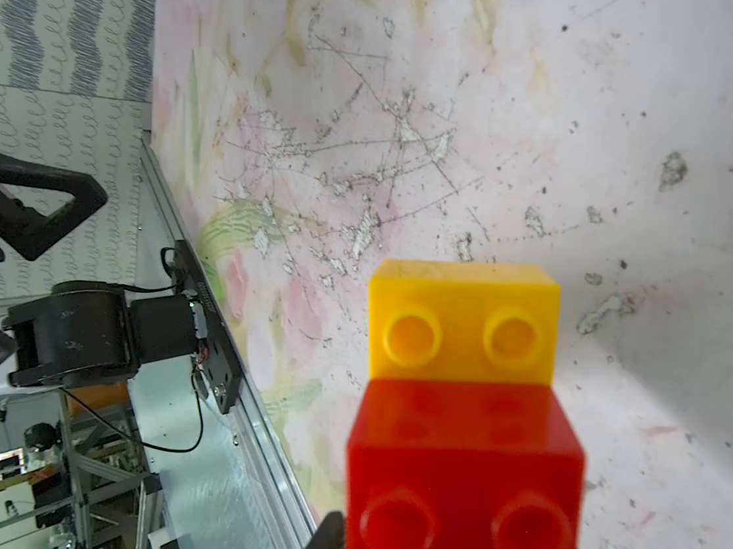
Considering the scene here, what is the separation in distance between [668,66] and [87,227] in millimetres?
800

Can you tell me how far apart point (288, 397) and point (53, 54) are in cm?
49.3

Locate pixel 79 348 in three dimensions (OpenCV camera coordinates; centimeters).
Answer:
(-25.2, 6.3, 43.6)

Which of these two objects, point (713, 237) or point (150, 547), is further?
point (150, 547)

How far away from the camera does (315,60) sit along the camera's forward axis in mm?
280

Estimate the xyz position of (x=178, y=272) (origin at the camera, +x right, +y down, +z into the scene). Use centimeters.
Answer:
(-21.4, -0.2, 55.6)

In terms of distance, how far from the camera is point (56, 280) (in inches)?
30.58

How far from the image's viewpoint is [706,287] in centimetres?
11.6

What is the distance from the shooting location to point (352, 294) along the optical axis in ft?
0.899

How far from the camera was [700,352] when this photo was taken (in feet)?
0.388

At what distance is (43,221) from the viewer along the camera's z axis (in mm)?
271

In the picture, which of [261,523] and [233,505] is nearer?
[261,523]

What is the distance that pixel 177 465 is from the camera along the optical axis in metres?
0.738

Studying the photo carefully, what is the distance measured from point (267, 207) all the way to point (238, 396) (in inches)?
8.19

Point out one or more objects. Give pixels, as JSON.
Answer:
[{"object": "red brick", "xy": [464, 485]}]

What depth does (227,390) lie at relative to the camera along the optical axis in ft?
1.537

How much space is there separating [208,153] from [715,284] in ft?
1.457

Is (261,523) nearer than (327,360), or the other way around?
(327,360)
